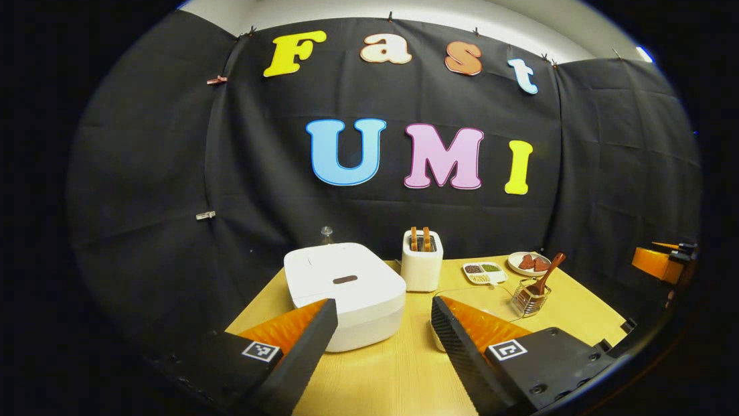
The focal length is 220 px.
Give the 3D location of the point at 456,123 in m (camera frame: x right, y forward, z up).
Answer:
(0.359, 0.779, 0.401)

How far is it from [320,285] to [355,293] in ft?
0.25

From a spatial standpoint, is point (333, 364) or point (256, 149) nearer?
point (333, 364)

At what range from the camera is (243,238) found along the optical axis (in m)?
0.86

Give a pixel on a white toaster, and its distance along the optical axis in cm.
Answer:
(422, 262), 58.6 cm

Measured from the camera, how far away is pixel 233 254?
2.757ft

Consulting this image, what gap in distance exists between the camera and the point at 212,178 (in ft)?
2.52

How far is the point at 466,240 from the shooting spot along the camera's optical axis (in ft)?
2.83

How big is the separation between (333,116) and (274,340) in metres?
0.88

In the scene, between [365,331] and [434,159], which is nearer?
[365,331]

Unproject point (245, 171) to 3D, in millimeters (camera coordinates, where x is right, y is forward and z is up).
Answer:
(-548, 817, 180)

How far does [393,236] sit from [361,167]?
34.8cm

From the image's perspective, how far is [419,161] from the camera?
32.47 inches

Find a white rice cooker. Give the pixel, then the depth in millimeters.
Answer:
[345,294], 362 millimeters

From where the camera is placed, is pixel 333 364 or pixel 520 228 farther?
pixel 520 228

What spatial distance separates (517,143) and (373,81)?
2.324 ft

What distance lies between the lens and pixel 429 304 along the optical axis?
556mm

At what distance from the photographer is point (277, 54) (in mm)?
718

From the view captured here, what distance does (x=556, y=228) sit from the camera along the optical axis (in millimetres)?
723

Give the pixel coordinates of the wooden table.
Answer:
[391,380]
